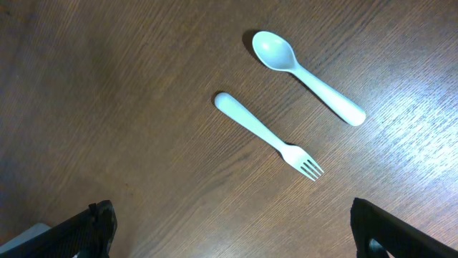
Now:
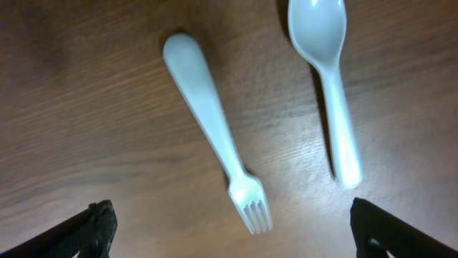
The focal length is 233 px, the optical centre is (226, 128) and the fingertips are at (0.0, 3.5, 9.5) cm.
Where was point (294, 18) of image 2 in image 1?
[261, 56]
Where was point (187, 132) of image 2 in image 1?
[245, 137]
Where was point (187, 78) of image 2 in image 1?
[231, 110]
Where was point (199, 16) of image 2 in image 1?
[223, 81]
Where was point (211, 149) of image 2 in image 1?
[262, 140]
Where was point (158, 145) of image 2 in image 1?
[234, 151]
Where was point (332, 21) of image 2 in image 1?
[280, 48]
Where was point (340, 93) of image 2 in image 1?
[311, 76]
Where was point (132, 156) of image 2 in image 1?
[224, 164]
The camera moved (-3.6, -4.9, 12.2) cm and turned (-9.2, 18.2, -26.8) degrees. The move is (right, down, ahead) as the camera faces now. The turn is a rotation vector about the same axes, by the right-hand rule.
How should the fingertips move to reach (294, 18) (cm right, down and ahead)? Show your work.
Match in image 1: (261, 56)
Lens distortion: small
With the camera's turn undone = (261, 56) rotated by (9.2, -18.2, 26.8) degrees = (228, 23)
Parallax in x = 228 - 294 = -66 px
Pixels from centre = 228 - 226 = 2 px
Depth = (focal length * move right - pixels from centre * move ahead) / parallax = (233 * (-3.6) - 2 * 12.2) / (-66) = (-838.8 - 24.4) / (-66) = -863.2 / (-66) = 13.1 cm
Right of the camera = (x - centre x) * depth / focal length = (294 - 226) * 13.1 / 233 = 3.8 cm
Down from the camera = (y - centre y) * depth / focal length = (18 - 128) * 13.1 / 233 = -6.2 cm
Offset = (right, down, depth) - fingertips = (3.8, -6.2, 13.1) - (0.0, 3.5, 9.5) = (3.8, -9.7, 3.6) cm
Between the fingers? no
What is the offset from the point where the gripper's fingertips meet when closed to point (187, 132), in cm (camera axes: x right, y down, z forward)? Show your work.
Match in image 1: (245, 137)
Lens distortion: small
With the camera's turn undone = (245, 137) rotated by (9.2, -18.2, 26.8) degrees = (175, 91)
Parallax in y = 91 - 132 = -41 px
Pixels from centre = 91 - 128 = -37 px
Depth = (focal length * move down - pixels from centre * move ahead) / parallax = (233 * (-4.9) - (-37) * 12.2) / (-41) = (-1141.7 - (-451.4)) / (-41) = -690.3 / (-41) = 16.8 cm
Right of the camera = (x - centre x) * depth / focal length = (187 - 226) * 16.8 / 233 = -2.8 cm
Down from the camera = (y - centre y) * depth / focal length = (132 - 128) * 16.8 / 233 = 0.3 cm
Offset = (right, down, depth) - fingertips = (-2.8, 0.3, 16.8) - (0.0, 3.5, 9.5) = (-2.8, -3.2, 7.3) cm
Between the fingers? no
